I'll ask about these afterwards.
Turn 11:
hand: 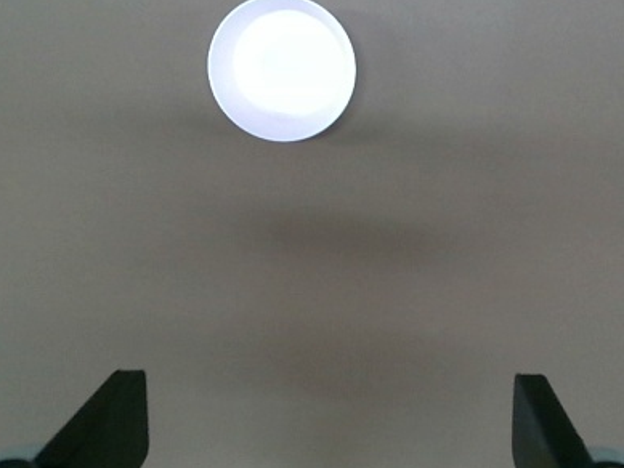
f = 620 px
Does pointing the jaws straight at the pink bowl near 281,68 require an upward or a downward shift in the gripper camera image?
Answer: up
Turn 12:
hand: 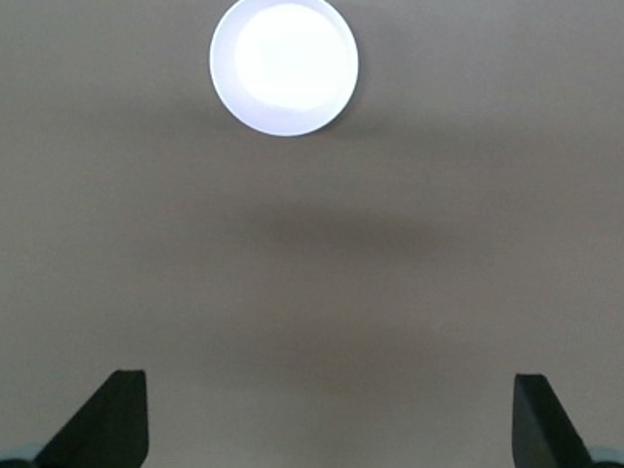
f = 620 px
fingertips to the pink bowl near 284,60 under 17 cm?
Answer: no
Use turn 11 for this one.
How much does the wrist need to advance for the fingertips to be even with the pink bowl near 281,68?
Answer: roughly 38.2 cm
